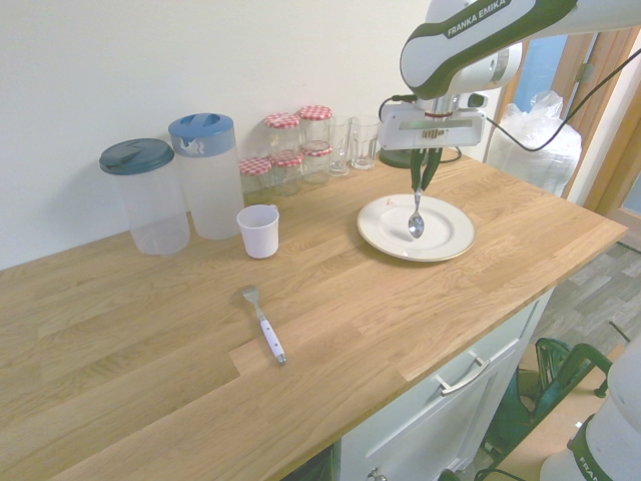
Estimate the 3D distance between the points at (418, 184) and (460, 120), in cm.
14.3
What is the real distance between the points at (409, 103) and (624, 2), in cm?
36.0
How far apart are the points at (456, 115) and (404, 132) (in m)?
0.095
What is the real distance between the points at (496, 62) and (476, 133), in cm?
20.2
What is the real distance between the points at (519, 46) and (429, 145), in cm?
22.3
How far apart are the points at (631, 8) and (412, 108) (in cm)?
35.7
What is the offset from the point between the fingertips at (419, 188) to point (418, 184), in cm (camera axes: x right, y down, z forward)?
-0.7, -0.6, -1.9
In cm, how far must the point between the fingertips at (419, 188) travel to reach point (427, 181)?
2.6
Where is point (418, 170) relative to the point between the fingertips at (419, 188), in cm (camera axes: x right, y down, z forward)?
-1.2, -3.0, -3.9
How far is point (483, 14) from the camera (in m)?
0.445
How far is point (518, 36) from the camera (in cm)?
42.6
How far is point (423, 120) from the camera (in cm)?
71.2
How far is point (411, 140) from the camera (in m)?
0.730
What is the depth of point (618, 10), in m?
0.372
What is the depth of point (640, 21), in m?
0.382
